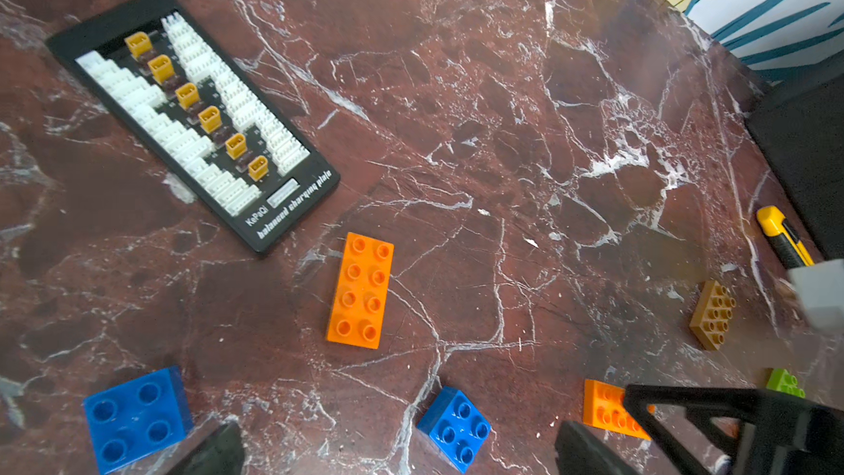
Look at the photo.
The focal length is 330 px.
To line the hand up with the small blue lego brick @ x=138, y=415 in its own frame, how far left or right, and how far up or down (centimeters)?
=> 11.4 centimeters left; 3.6 centimeters down.
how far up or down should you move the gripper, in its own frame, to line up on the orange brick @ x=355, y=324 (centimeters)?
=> 3.7 centimeters down.
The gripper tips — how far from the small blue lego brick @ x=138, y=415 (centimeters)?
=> 12.4 centimeters.
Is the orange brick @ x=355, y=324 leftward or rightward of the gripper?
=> Left.
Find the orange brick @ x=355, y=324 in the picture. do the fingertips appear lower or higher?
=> Lower.
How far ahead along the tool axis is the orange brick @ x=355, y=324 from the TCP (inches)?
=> 3.7 inches.
